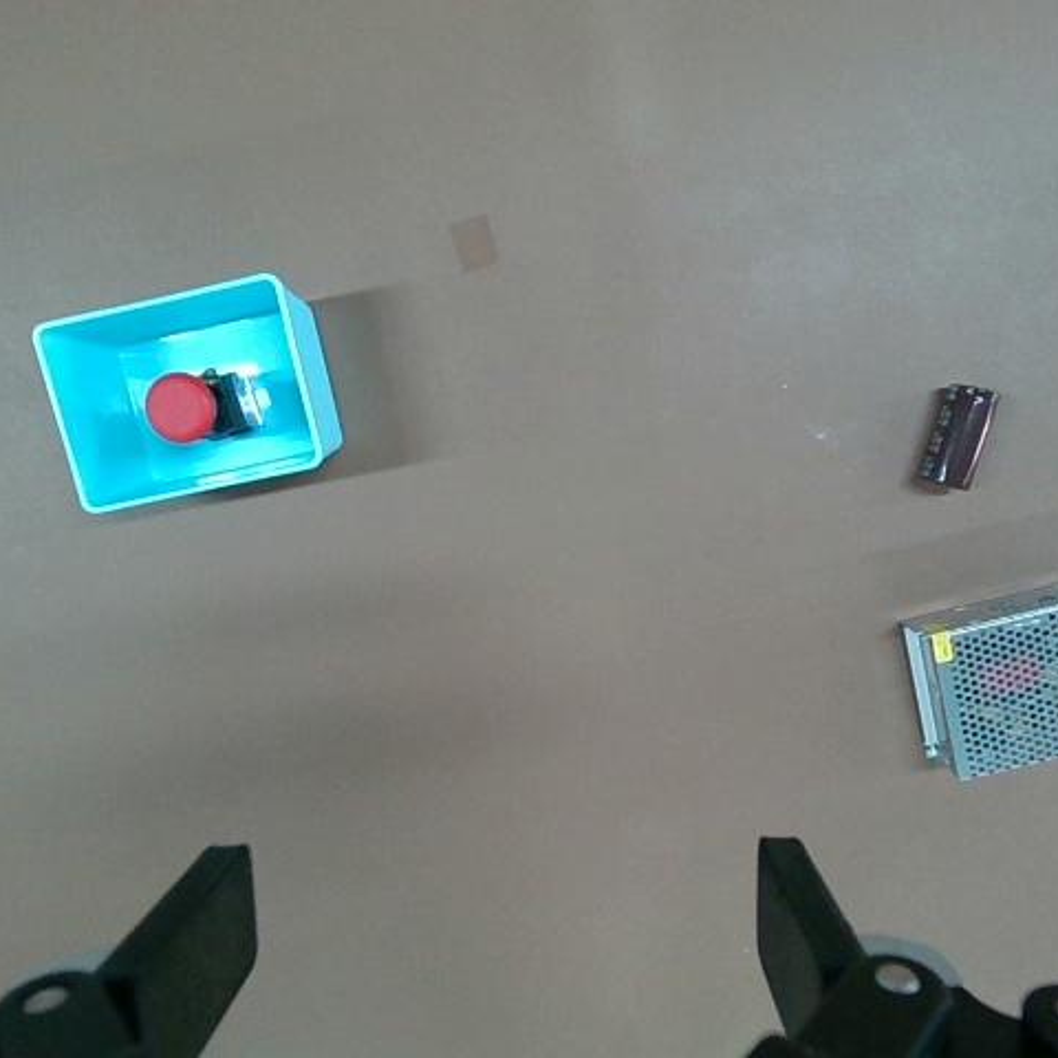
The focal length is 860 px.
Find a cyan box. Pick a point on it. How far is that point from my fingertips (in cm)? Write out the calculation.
Where the fingertips would meet: at (510, 861), depth ≈ 16.4 cm
Cyan box: at (307, 391), depth ≈ 47.6 cm
Forward = object depth - fingertip depth = 47.6 - 16.4 = 31.2 cm
Right of the fingertips ≈ -13.3 cm
Down from the fingertips ≈ -14.4 cm
Straight-line distance = sqrt(forward^2 + right^2 + down^2) = sqrt(31.2^2 + (-13.3)^2 + (-14.4)^2) = 36.8 cm
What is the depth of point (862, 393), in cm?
53.3
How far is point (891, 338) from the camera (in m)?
0.527
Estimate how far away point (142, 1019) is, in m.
0.111
